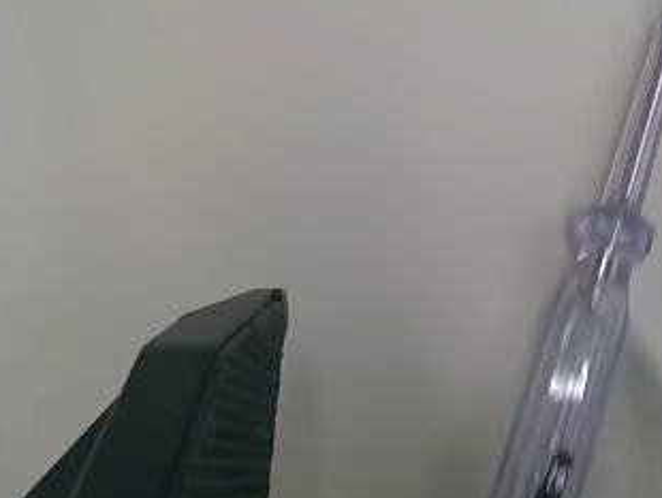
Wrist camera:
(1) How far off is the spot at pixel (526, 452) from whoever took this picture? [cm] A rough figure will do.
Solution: The camera is 12 cm from the spot at pixel (526, 452).
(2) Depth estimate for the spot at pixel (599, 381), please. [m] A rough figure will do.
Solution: 0.12 m, roughly.
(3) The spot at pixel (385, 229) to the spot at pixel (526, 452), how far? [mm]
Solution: Estimated: 39 mm.
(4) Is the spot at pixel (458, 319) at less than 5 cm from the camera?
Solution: No.
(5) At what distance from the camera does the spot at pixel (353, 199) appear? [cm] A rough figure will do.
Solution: I'd estimate 13 cm.
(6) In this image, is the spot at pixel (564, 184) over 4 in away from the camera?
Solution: Yes.
